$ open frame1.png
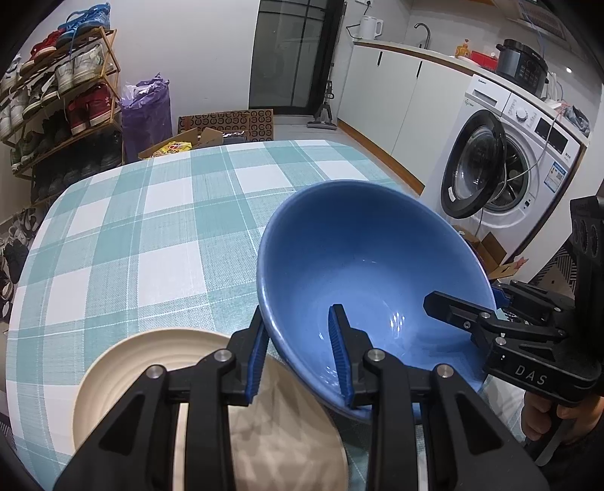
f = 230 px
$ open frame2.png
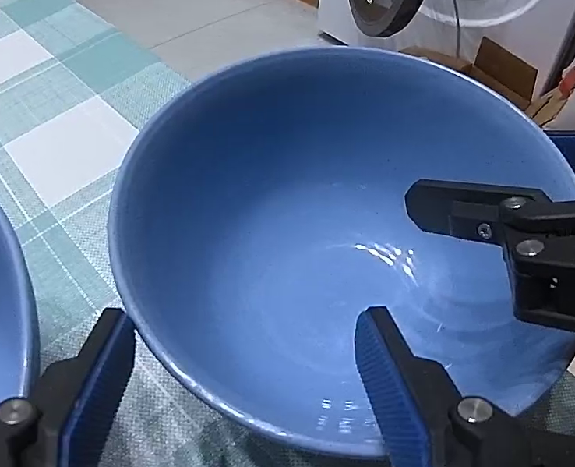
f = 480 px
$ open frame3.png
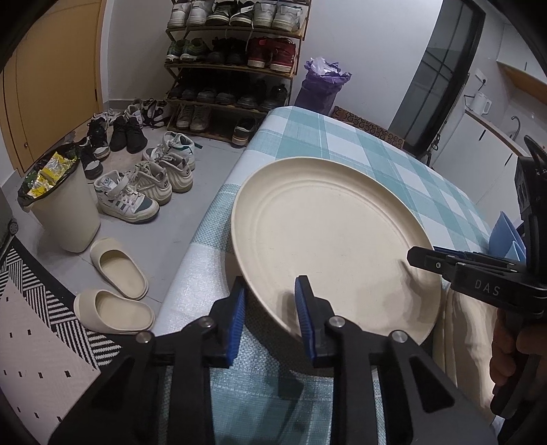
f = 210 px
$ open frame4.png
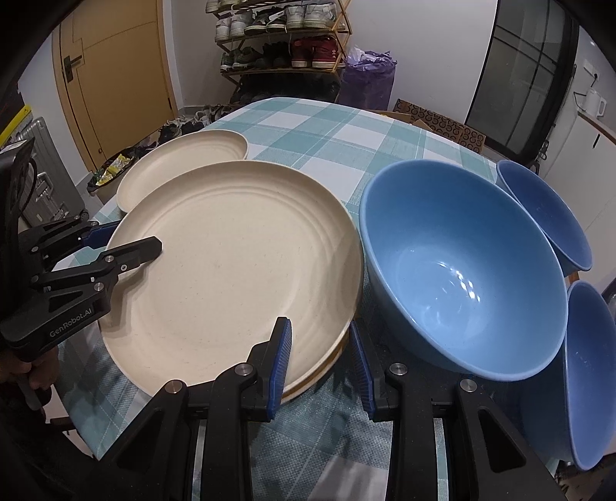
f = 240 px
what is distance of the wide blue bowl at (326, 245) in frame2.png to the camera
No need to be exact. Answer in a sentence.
Seen from the camera, the wide blue bowl at (326, 245) in frame2.png lies at a depth of 0.22 meters.

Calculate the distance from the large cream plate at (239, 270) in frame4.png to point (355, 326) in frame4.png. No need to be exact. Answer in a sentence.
The Euclidean distance from the large cream plate at (239, 270) in frame4.png to point (355, 326) in frame4.png measures 0.10 meters.

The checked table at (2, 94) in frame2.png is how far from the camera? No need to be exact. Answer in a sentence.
The checked table at (2, 94) in frame2.png sits 0.30 meters from the camera.

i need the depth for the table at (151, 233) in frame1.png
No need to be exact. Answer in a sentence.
The table at (151, 233) in frame1.png lies at roughly 0.25 meters from the camera.

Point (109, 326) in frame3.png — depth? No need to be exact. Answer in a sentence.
Seen from the camera, point (109, 326) in frame3.png lies at a depth of 0.37 meters.

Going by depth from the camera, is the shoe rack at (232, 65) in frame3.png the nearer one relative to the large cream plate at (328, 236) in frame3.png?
No

